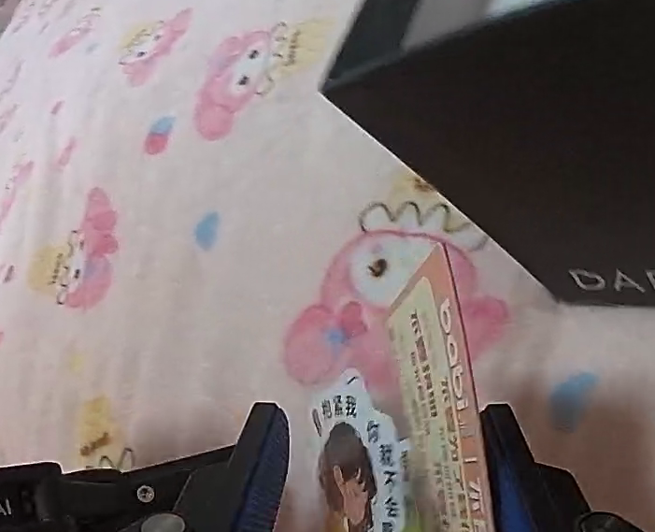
- Let me know the depth of the point at (0, 75).
- roughly 83.0 cm
- Let me know the depth of the point at (500, 233).
- roughly 15.7 cm
- Let me know the depth of the point at (325, 117).
- roughly 26.2 cm
- Let me know the depth of the point at (506, 132).
- roughly 11.4 cm
